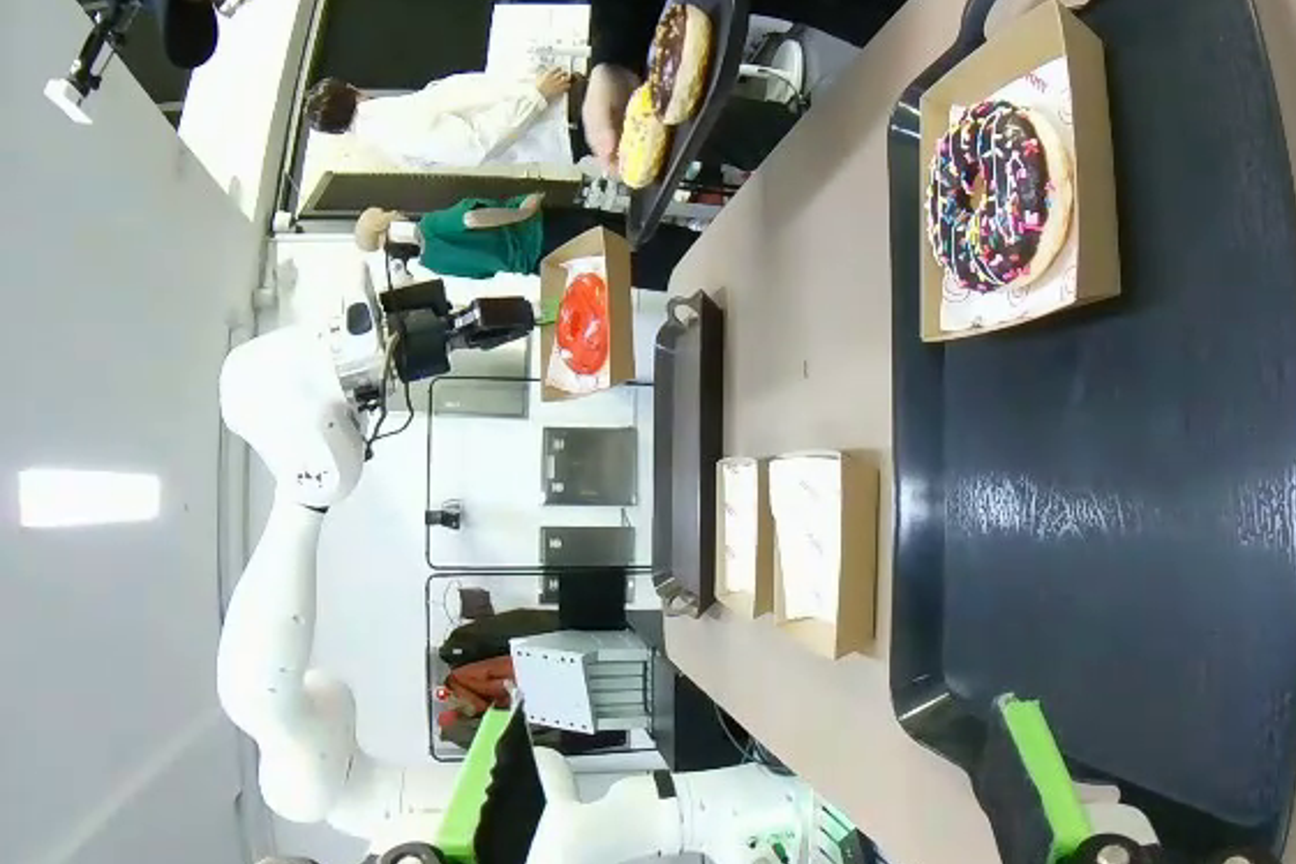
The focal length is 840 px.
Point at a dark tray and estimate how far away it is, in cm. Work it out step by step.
Location: (675, 562)
Opposite edges: (685, 613), (689, 299)
Size in the image = √((689 - 685)² + (613 - 299)²) = 314 px
Physical size ≈ 41.2 cm
Distance from the camera = focal length · physical size / size in the image = 840 · 41.2 / 314 = 110.2 cm
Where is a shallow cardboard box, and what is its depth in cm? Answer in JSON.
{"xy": [828, 638], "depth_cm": 61.2}
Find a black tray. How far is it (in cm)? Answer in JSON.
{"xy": [1105, 460], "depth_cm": 34.2}
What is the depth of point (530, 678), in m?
2.219
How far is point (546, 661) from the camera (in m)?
2.182
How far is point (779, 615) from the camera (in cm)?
69.0
